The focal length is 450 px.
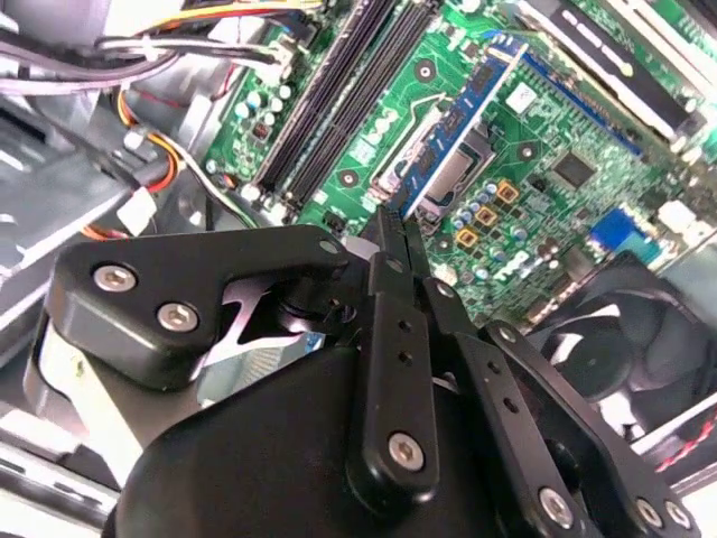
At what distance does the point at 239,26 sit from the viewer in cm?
24.2

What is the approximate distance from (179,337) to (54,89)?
0.598 ft

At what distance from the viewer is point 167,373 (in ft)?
0.23

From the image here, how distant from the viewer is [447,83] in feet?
0.80

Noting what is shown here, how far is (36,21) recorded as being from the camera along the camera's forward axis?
0.858 feet

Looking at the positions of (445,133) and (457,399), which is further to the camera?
(445,133)

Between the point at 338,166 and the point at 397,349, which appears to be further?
the point at 338,166

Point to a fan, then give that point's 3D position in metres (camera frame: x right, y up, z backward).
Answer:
(627, 336), at (0.125, -0.033, -0.203)

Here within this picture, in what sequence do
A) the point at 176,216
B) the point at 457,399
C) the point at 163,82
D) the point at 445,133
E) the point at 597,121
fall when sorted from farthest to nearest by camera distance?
the point at 176,216, the point at 163,82, the point at 597,121, the point at 445,133, the point at 457,399

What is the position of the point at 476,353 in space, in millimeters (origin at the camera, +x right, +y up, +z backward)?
(27, -20, -100)

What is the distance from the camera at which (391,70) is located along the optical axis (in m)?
0.24

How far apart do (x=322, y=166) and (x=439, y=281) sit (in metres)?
0.15

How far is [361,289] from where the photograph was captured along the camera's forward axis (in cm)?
11.8

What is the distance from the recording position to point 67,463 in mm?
199

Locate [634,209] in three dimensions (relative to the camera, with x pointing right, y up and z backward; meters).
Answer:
(0.169, 0.034, -0.267)

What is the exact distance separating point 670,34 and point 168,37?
23.7 cm

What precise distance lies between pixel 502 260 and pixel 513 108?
9.5 centimetres

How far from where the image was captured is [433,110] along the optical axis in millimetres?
246
